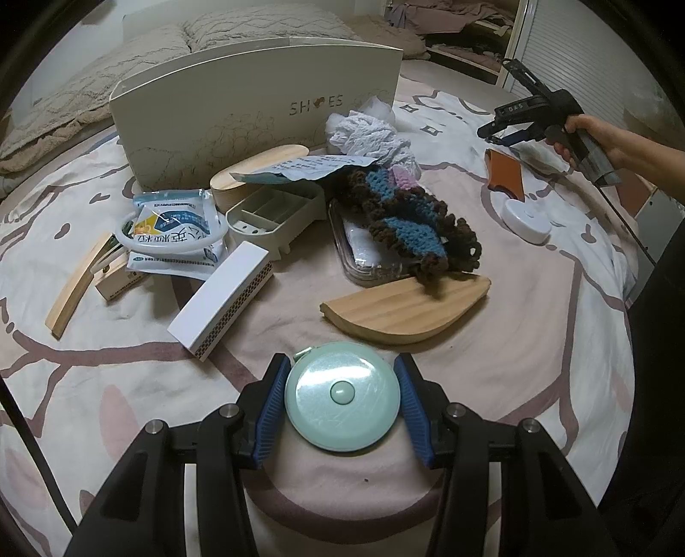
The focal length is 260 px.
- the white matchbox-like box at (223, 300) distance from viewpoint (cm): 12
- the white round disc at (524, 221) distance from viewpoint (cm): 18
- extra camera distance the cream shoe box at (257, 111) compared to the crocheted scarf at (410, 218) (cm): 4
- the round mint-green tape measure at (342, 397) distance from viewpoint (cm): 10
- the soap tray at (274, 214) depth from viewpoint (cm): 15
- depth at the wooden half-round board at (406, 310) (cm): 13
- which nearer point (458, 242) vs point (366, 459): point (366, 459)
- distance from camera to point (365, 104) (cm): 22
